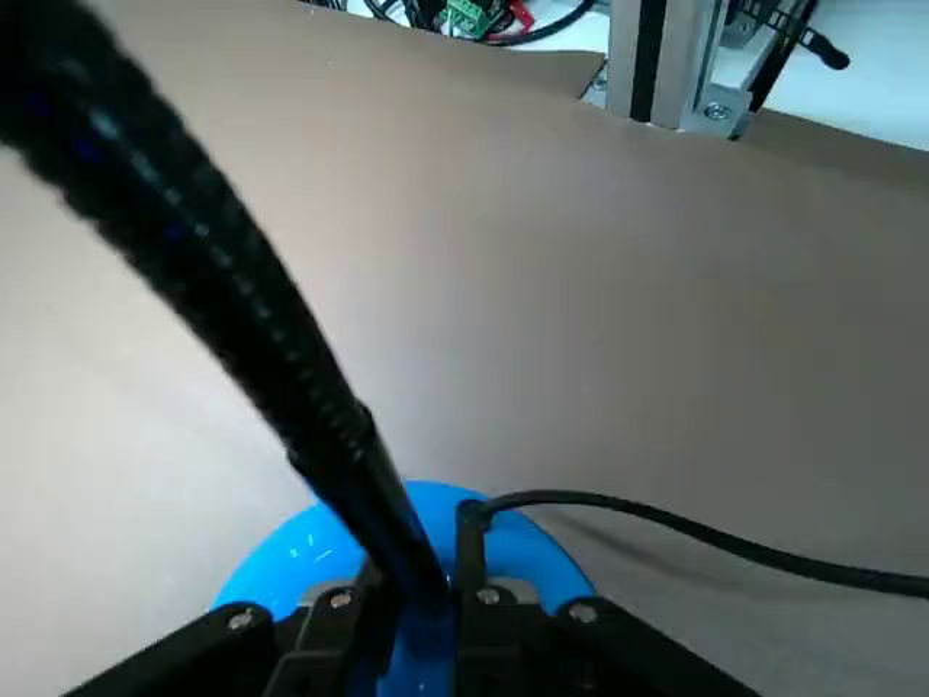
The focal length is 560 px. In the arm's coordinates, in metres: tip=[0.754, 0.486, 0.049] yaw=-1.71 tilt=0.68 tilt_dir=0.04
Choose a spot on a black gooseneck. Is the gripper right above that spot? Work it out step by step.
Black gooseneck: at (314, 379)
Spot straight below the gripper: (435, 547)
Error right in the image ≈ 0.010 m, ignoring height (the point only appears left of the landing spot because of the viewpoint)
Error up in the image ≈ -0.007 m, ignoring height (the point only appears above the landing spot because of the viewpoint)
Image right, in the arm's axes = (cos(yaw), sin(yaw)) = (cos(-1.71), sin(-1.71)) = (-0.139, -0.990)
Image up, in the arm's axes = (-sin(yaw), cos(yaw)) = (0.990, -0.139)
Move = error right · image right + error up · image up = 0.010 · (-0.139, -0.990) + (-0.007) · (0.990, -0.139) = (-0.008, -0.009) m
New position = tip + move = (0.754, 0.486) + (-0.008, -0.009) = (0.746, 0.477) m
Distance to move = √((-0.008)² + (-0.009)²) = 0.012 m
Lined up (within 0.02 m)? 0.012 < 0.02, so yes
